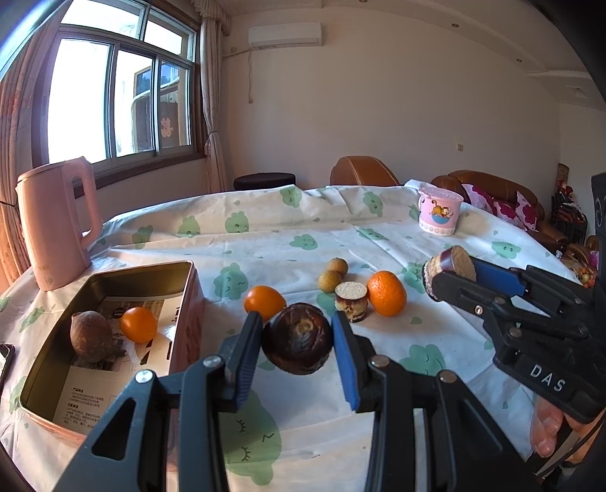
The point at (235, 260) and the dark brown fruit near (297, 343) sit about 220 millimeters from each other.
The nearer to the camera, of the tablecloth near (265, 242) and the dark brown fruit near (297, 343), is the dark brown fruit.
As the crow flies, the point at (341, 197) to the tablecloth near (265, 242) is 197 millimeters.
